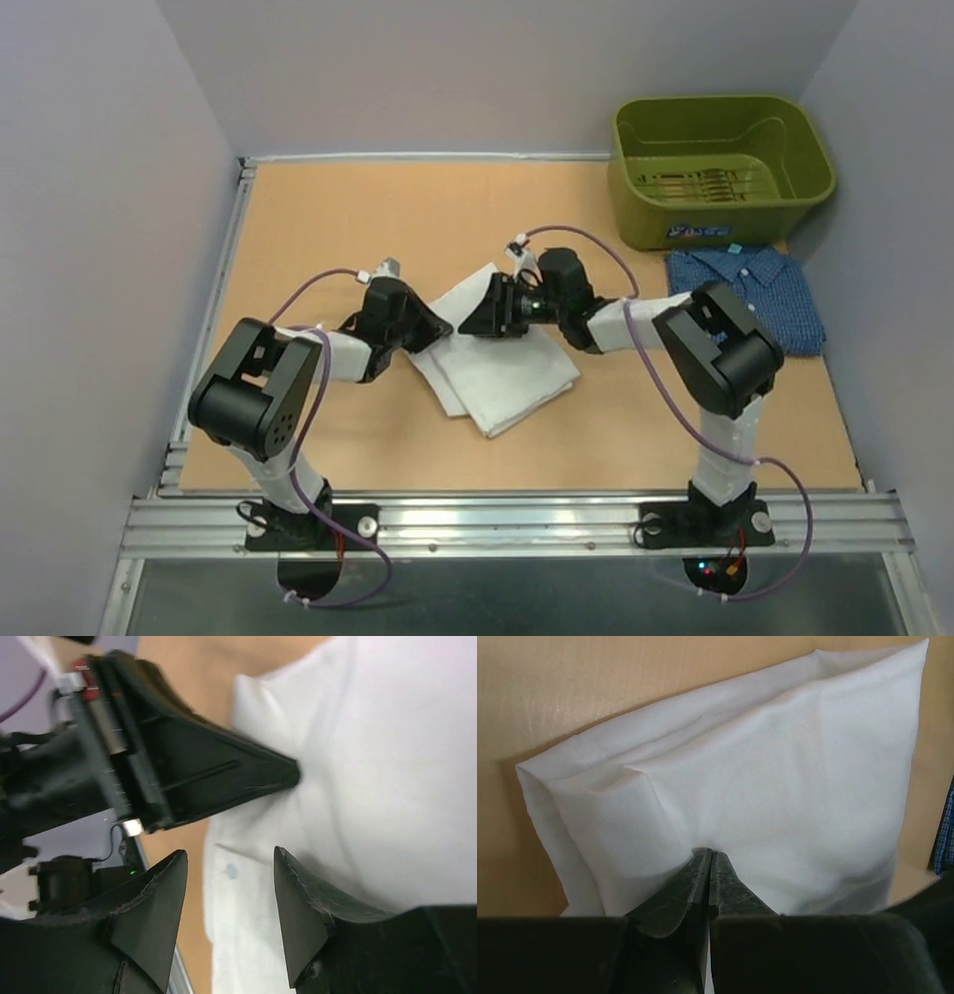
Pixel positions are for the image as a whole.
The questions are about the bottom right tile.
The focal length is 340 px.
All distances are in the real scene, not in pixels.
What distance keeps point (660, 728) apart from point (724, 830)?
0.049 metres

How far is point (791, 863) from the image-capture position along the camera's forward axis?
0.554 feet

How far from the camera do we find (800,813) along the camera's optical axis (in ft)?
0.531

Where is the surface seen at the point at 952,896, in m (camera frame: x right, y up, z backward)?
(0.109, -0.037, -0.150)

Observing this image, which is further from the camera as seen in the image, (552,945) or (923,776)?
(923,776)

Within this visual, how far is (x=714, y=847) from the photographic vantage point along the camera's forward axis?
14.3 centimetres

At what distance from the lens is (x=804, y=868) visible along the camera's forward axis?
0.573ft

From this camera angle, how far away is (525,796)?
10.2cm

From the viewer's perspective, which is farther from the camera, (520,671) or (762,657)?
(762,657)

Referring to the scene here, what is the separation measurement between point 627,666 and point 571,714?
0.026 meters

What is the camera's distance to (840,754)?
163mm

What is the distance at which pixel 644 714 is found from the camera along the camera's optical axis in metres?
0.121

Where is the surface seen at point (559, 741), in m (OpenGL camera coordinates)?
(-0.050, 0.023, -0.109)

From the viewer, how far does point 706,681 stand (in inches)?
5.56

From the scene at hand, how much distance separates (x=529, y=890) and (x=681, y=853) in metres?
0.051

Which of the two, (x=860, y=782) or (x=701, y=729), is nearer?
(x=701, y=729)

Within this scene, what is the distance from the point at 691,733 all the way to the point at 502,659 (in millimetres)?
62
